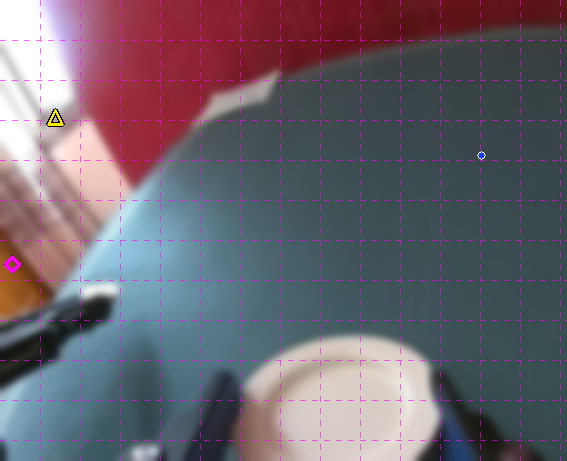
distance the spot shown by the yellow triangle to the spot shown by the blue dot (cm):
186.0
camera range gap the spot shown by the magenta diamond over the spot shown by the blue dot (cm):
167.7
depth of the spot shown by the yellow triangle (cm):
151.5
